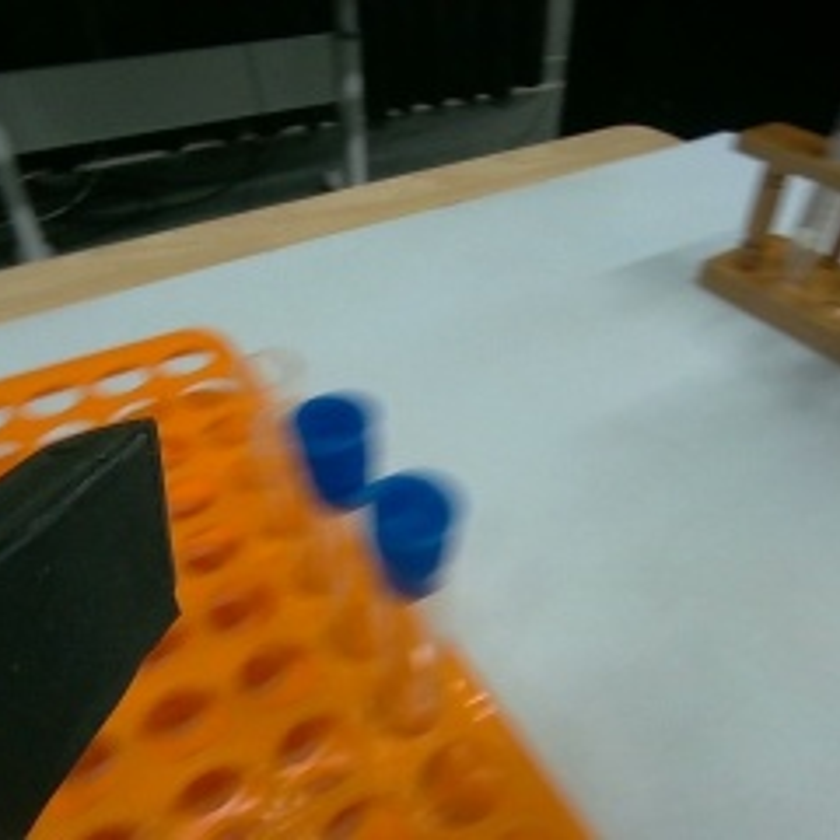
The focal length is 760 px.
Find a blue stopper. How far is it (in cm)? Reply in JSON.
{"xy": [411, 495], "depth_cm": 13.1}
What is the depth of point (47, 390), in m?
0.257
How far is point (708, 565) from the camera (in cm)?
27.1
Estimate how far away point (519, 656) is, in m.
0.240
